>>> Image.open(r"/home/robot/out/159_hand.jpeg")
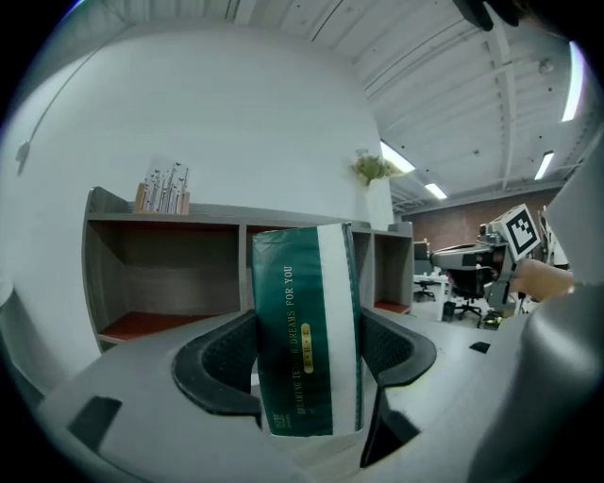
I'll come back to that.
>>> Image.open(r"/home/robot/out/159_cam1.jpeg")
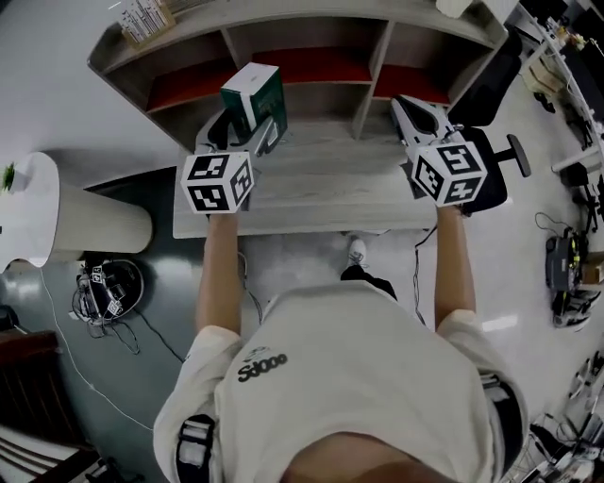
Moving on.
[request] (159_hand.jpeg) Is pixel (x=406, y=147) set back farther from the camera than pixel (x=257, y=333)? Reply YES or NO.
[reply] YES
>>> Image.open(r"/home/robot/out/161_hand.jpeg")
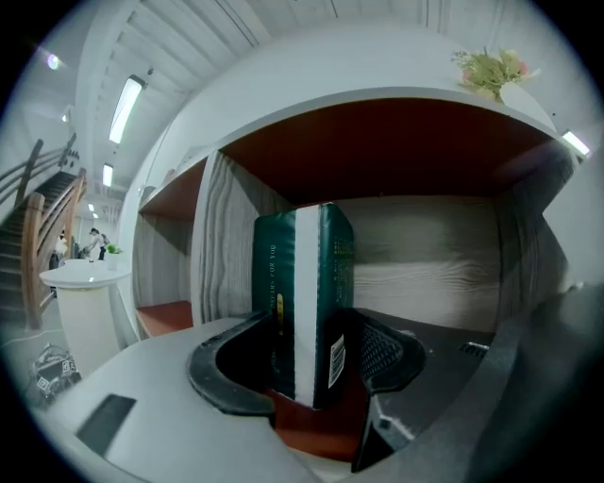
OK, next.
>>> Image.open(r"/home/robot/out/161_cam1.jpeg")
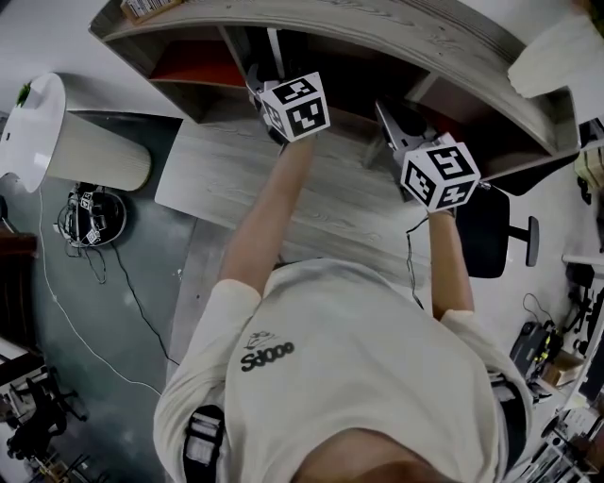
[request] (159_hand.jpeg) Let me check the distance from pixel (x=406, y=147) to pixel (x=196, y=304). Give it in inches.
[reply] 117.8 inches
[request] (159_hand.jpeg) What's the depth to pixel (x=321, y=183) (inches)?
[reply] 18.1 inches
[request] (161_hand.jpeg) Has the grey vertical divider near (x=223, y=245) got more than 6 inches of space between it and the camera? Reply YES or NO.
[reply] NO
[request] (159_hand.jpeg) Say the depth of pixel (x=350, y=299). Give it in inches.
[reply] 3.6 inches
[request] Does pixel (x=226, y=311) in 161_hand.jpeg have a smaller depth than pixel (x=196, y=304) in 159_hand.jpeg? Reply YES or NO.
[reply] YES
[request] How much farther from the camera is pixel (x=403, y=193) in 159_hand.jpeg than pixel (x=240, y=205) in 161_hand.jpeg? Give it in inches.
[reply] 125.8 inches
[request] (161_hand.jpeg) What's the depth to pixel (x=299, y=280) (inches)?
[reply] 3.6 inches
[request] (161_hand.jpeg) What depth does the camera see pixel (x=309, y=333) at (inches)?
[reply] 3.3 inches
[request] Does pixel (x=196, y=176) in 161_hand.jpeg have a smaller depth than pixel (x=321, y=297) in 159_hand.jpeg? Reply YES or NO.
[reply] NO
